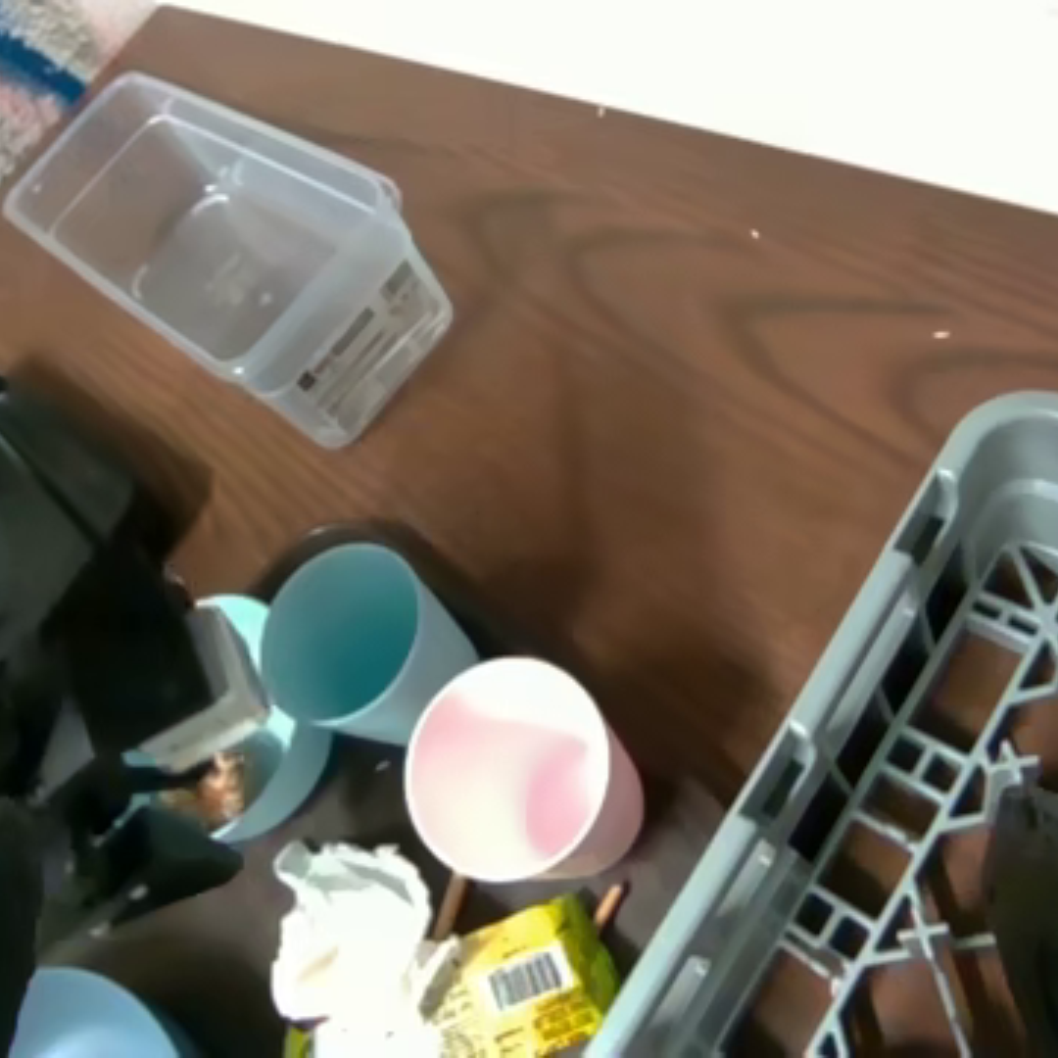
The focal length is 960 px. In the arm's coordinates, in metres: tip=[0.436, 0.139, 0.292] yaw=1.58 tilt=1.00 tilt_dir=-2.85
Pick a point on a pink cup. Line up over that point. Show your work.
Pink cup: pixel (521, 789)
Going straight down, the gripper lands at: (847, 1002)
Error right in the picture ~ -0.106 m
Error up in the picture ~ 0.075 m
Picture right, in the arm's axes = (cos(yaw), sin(yaw)) = (cos(1.58), sin(1.58)) = (-0.009, 1.000)
Picture up, in the arm's axes = (-sin(yaw), cos(yaw)) = (-1.000, -0.009)
Move = error right * picture right + error up * picture up = -0.106 * (-0.009, 1.000) + 0.075 * (-1.000, -0.009) = (-0.074, -0.107) m
New position = tip + move = (0.436, 0.139) + (-0.074, -0.107) = (0.362, 0.032) m
Distance to move = sqrt((-0.074)**2 + (-0.107)**2) = 0.130 m
Lined up before the move (within 0.02 m)? 0.130 >= 0.02, so no
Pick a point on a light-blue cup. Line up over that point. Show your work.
Light-blue cup: pixel (365, 642)
Going straight down, the gripper lands at: (847, 1002)
Error right in the picture ~ -0.171 m
Error up in the picture ~ 0.138 m
Picture right, in the arm's axes = (cos(yaw), sin(yaw)) = (cos(1.58), sin(1.58)) = (-0.009, 1.000)
Picture up, in the arm's axes = (-sin(yaw), cos(yaw)) = (-1.000, -0.009)
Move = error right * picture right + error up * picture up = -0.171 * (-0.009, 1.000) + 0.138 * (-1.000, -0.009) = (-0.136, -0.172) m
New position = tip + move = (0.436, 0.139) + (-0.136, -0.172) = (0.300, -0.033) m
Distance to move = sqrt((-0.136)**2 + (-0.172)**2) = 0.219 m
Lined up before the move (within 0.02 m)? 0.219 >= 0.02, so no
